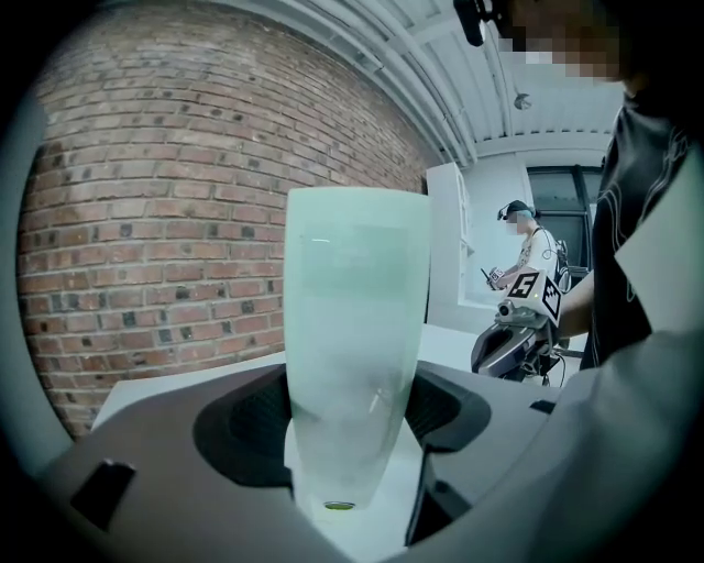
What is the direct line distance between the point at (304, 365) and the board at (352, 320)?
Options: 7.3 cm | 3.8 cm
3.8 cm

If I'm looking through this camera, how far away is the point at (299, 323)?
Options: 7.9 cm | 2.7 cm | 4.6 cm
7.9 cm

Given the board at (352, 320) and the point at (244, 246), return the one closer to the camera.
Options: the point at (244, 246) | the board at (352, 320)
the board at (352, 320)

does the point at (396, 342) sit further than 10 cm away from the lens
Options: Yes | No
No

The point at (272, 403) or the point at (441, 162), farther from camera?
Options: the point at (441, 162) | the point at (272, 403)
the point at (441, 162)

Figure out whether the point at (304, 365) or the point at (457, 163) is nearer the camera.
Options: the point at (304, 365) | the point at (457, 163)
the point at (304, 365)

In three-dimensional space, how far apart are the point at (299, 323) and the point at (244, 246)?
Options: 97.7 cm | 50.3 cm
50.3 cm

